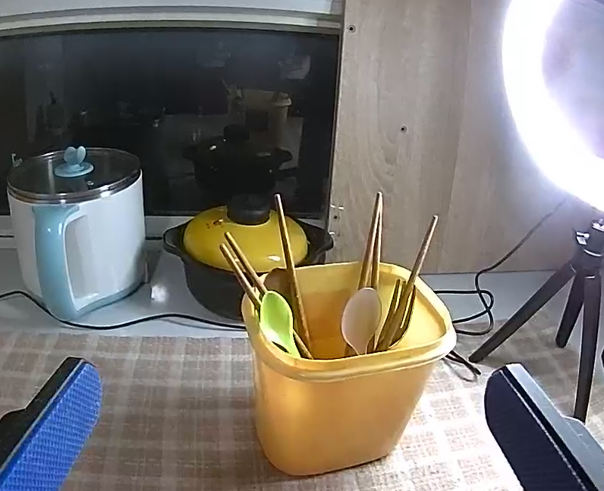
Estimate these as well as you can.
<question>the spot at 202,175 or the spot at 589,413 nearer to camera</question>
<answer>The spot at 589,413.</answer>
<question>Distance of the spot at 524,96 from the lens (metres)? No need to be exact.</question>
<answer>About 0.37 meters.</answer>
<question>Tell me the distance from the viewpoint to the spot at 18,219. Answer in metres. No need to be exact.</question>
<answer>About 0.45 meters.</answer>
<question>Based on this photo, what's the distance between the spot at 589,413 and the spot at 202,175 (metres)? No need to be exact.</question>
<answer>About 0.61 meters.</answer>
